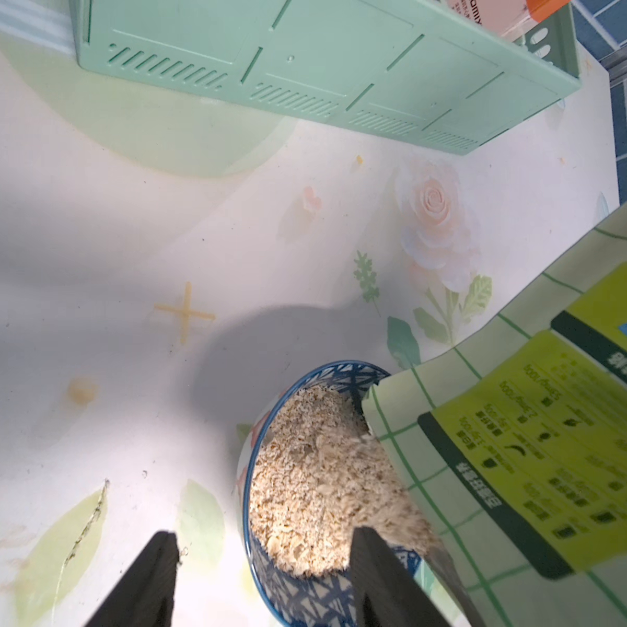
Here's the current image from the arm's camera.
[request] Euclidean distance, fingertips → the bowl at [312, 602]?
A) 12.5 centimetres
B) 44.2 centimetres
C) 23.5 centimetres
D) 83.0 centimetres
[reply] A
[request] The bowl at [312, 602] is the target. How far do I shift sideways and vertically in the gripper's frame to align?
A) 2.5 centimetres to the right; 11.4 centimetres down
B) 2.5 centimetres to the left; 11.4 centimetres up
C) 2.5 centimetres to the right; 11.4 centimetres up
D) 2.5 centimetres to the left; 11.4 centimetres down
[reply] A
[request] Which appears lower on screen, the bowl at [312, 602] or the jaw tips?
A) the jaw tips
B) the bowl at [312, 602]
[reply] B
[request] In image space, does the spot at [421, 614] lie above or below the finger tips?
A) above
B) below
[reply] B
